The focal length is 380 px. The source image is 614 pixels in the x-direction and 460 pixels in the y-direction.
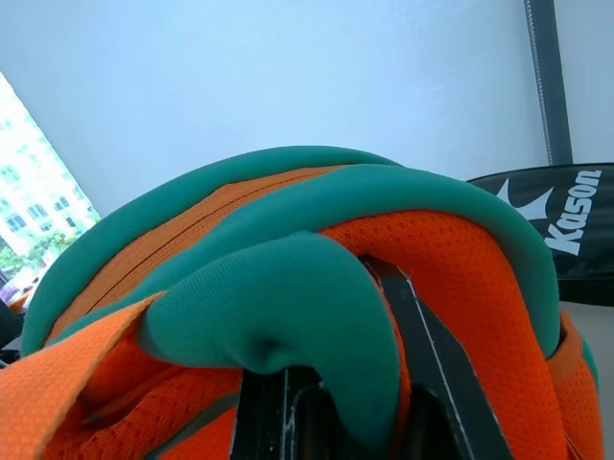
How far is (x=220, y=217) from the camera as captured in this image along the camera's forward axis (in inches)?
4.53

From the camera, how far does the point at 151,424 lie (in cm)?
7.5

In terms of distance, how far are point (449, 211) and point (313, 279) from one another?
0.163 feet

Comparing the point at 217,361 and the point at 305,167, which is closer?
the point at 217,361

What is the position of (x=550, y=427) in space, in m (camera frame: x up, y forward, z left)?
(-0.051, 0.096, -0.064)

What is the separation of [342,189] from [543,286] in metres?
0.066

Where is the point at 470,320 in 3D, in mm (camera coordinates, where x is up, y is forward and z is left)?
(-23, 96, -43)

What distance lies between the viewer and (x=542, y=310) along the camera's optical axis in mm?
109

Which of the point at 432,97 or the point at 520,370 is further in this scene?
the point at 432,97

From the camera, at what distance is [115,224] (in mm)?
124

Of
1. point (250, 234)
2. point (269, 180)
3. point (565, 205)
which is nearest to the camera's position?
point (250, 234)

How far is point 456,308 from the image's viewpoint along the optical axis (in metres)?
0.095

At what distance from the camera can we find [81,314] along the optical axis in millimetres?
115

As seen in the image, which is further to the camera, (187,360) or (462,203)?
(462,203)

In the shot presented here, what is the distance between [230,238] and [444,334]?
49mm

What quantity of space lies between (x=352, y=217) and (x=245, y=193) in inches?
1.78

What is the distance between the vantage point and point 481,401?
0.057 metres

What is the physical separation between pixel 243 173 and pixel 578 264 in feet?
1.108

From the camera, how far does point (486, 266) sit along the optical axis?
0.309 ft

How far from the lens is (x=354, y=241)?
0.085 metres

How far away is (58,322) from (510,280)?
5.22 inches

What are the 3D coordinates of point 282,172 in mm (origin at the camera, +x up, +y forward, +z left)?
(20, 130, 6)

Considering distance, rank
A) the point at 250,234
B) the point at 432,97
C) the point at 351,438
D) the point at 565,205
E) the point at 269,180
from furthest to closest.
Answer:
the point at 432,97 > the point at 565,205 > the point at 269,180 > the point at 250,234 > the point at 351,438
